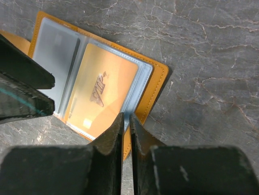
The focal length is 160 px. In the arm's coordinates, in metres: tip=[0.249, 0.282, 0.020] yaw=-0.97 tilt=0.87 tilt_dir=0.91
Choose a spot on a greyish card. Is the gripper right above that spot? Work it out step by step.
Greyish card: at (54, 45)
Where the gripper would land: (128, 115)
Gap right in the image ≈ -0.084 m
Gap up in the image ≈ 0.075 m
Image right, in the arm's axes = (cos(yaw), sin(yaw)) = (cos(-0.97), sin(-0.97)) = (0.565, -0.825)
Image up, in the arm's axes = (-sin(yaw), cos(yaw)) = (0.825, 0.565)
Move = gap right * image right + gap up * image up = -0.084 * (0.565, -0.825) + 0.075 * (0.825, 0.565) = (0.014, 0.112) m
Goal = tip + move = (0.249, 0.282) + (0.014, 0.112) = (0.263, 0.394) m
Length of the move = sqrt(0.014^2 + 0.112^2) = 0.113 m
Lined up (within 0.02 m)? 0.113 >= 0.02, so no
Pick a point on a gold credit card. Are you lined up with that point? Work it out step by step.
Gold credit card: at (101, 93)
Where the gripper would land: (128, 115)
Gap right in the image ≈ -0.028 m
Gap up in the image ≈ 0.021 m
Image right, in the arm's axes = (cos(yaw), sin(yaw)) = (cos(-0.97), sin(-0.97)) = (0.565, -0.825)
Image up, in the arm's axes = (-sin(yaw), cos(yaw)) = (0.825, 0.565)
Move = gap right * image right + gap up * image up = -0.028 * (0.565, -0.825) + 0.021 * (0.825, 0.565) = (0.002, 0.035) m
Goal = tip + move = (0.249, 0.282) + (0.002, 0.035) = (0.251, 0.317) m
Length of the move = sqrt(0.002^2 + 0.035^2) = 0.035 m
Lined up (within 0.02 m)? 0.035 >= 0.02, so no
